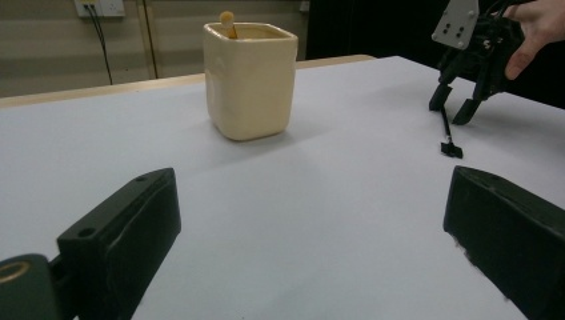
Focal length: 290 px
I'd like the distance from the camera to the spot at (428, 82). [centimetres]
56.7 cm or so.
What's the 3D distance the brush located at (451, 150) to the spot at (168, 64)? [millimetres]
approx 1432 mm
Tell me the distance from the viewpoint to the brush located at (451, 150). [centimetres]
I'd say 34.5 cm.
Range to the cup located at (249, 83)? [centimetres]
Roughly 28.4 cm from the viewpoint.
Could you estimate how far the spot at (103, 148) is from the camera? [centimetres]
Maybe 29.4 cm.
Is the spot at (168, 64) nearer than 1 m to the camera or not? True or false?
False.
